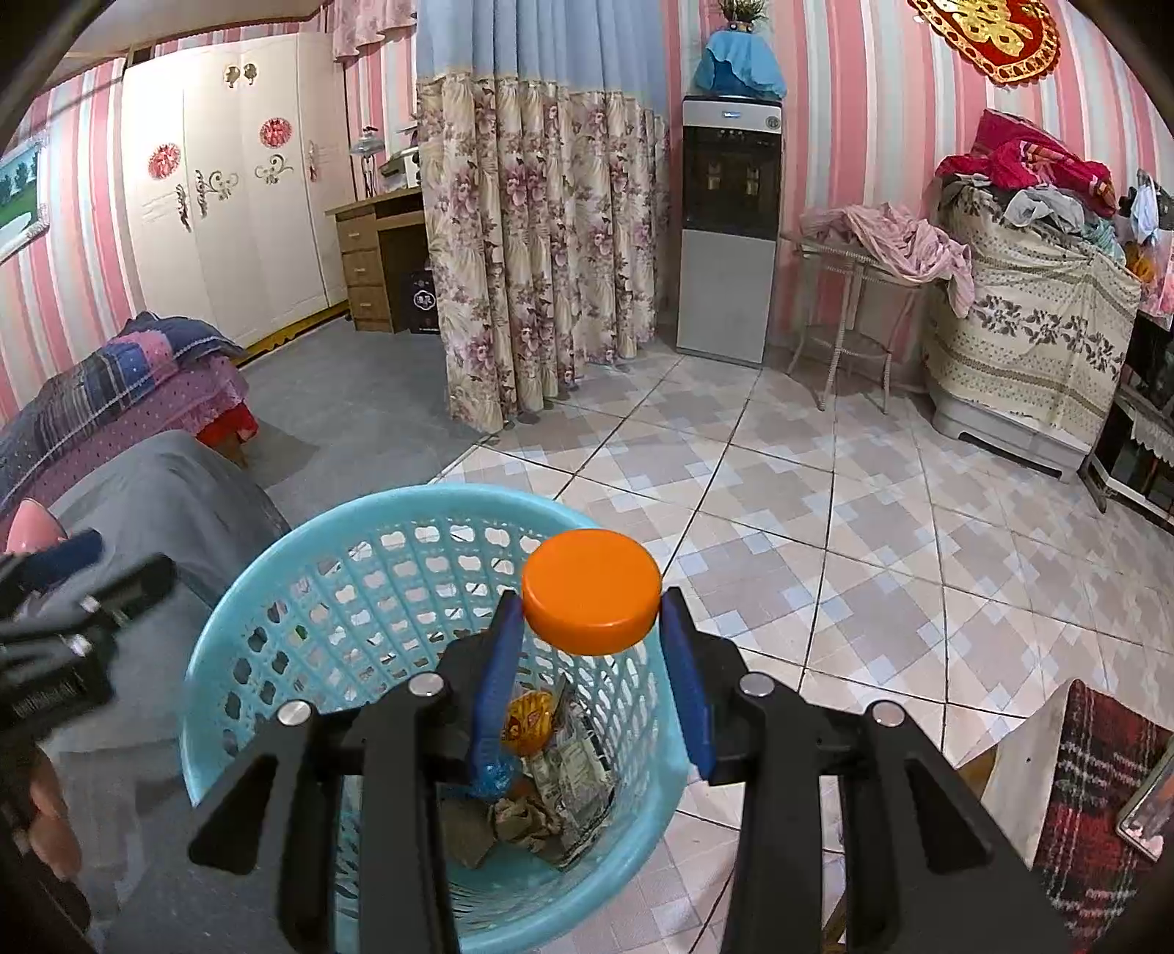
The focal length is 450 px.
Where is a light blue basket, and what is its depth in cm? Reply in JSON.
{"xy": [356, 601], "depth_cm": 26.7}
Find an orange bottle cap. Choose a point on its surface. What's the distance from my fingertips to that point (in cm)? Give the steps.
Where the fingertips would meet: at (592, 606), depth: about 12.9 cm
Orange bottle cap: at (588, 584), depth: about 11.9 cm
Ahead = object depth - fingertip depth = 11.9 - 12.9 = -1.0 cm
Right of the fingertips: about -0.1 cm
Down from the fingertips: about -0.9 cm
Straight-line distance = sqrt(ahead^2 + right^2 + down^2) = sqrt((-1.0)^2 + (-0.1)^2 + (-0.9)^2) = 1.3 cm
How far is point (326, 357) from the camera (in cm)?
194.1
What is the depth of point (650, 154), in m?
1.242
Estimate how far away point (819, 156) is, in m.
1.245
